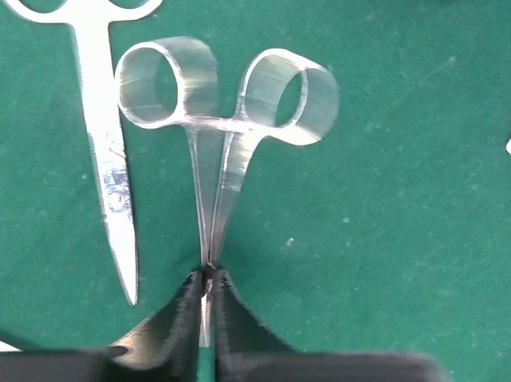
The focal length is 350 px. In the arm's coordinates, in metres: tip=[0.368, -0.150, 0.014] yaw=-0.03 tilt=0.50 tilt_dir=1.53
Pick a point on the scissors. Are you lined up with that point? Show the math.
Scissors: at (89, 16)
Spot straight below the gripper: (209, 276)
Error right in the image: about -0.037 m
Error up in the image: about 0.096 m
Image right, in the arm's axes = (cos(yaw), sin(yaw)) = (cos(-0.03), sin(-0.03)) = (1.000, -0.030)
Image up, in the arm's axes = (-sin(yaw), cos(yaw)) = (0.030, 1.000)
Move = error right * image right + error up * image up = -0.037 * (1.000, -0.030) + 0.096 * (0.030, 1.000) = (-0.034, 0.097) m
Goal = tip + move = (0.368, -0.150) + (-0.034, 0.097) = (0.334, -0.053) m
Distance to move = sqrt((-0.034)^2 + 0.097^2) = 0.103 m
Lined up (within 0.02 m)? 0.103 >= 0.02, so no
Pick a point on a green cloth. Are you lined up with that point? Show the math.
Green cloth: at (371, 233)
Spot straight below the gripper: (209, 276)
Error right in the image: about 0.066 m
Error up in the image: about 0.019 m
Image right, in the arm's axes = (cos(yaw), sin(yaw)) = (cos(-0.03), sin(-0.03)) = (1.000, -0.030)
Image up, in the arm's axes = (-sin(yaw), cos(yaw)) = (0.030, 1.000)
Move = error right * image right + error up * image up = 0.066 * (1.000, -0.030) + 0.019 * (0.030, 1.000) = (0.067, 0.017) m
Goal = tip + move = (0.368, -0.150) + (0.067, 0.017) = (0.435, -0.133) m
Distance to move = sqrt(0.067^2 + 0.017^2) = 0.069 m
Lined up (within 0.02 m)? 0.069 >= 0.02, so no
